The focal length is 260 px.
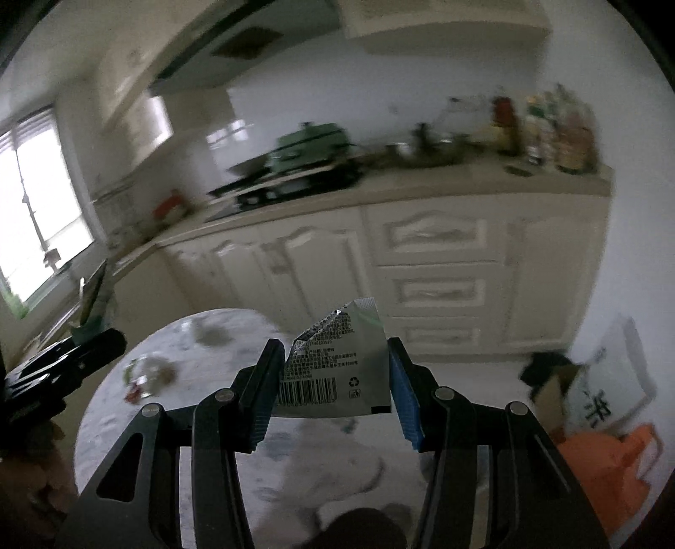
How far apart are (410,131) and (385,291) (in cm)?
74.7

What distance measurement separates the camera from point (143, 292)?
1190mm

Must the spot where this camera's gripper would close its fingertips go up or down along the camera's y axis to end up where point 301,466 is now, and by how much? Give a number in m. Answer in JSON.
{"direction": "down", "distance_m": 0.171}

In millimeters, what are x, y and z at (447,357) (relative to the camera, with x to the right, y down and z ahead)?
(510, 347, 1020)

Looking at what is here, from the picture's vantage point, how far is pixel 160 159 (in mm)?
1562

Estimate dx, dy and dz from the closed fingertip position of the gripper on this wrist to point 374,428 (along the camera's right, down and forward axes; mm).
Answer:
(173, 563, 776)

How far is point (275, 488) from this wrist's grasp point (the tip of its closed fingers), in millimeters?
214

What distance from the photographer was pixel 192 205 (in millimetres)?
1787

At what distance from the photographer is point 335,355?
11.6 centimetres

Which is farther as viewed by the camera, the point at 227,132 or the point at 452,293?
the point at 227,132

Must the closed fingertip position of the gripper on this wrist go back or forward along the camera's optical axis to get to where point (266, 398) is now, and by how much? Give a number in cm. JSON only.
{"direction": "back", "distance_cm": 4.2}

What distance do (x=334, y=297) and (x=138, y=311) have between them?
1105 millimetres

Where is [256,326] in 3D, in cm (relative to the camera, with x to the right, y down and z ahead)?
(-14.1, 9.3, 47.4)

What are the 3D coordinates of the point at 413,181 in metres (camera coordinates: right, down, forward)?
(0.238, -0.276, 0.691)

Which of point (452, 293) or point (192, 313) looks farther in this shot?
point (192, 313)

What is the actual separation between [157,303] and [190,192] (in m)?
0.92

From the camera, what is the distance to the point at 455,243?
2.326 ft

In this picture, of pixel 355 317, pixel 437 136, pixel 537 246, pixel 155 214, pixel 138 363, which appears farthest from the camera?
pixel 155 214

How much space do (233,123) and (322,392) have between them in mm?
1644

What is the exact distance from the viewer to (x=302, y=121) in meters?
1.18

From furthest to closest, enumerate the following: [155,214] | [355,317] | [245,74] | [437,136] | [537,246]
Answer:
[155,214] > [245,74] > [437,136] > [537,246] > [355,317]

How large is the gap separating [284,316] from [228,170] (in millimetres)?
737

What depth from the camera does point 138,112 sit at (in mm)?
1098

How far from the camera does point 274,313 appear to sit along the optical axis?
1.22m

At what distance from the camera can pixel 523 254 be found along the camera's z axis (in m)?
0.63

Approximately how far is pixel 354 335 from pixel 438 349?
101.0 cm

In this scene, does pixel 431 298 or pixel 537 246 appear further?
pixel 431 298
